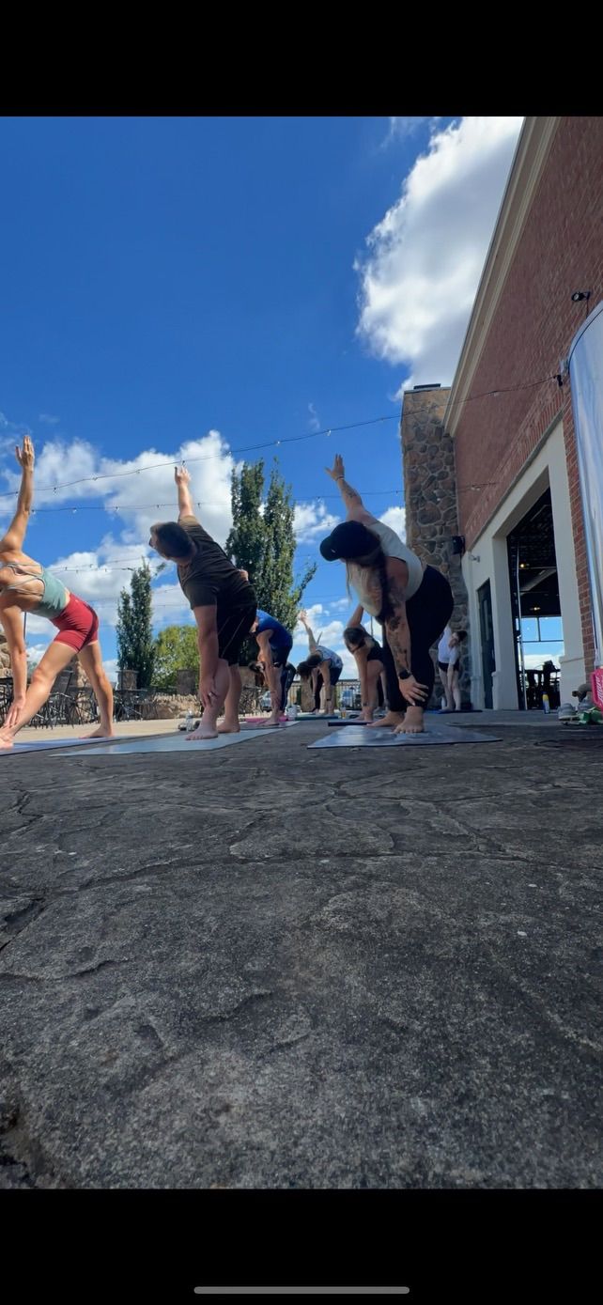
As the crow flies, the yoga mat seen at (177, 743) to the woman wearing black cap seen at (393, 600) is 1.60 m.
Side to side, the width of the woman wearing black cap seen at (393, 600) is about 0.54 m.
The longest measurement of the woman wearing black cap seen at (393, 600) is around 1.79 m.
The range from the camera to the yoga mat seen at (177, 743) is 4.44 m.
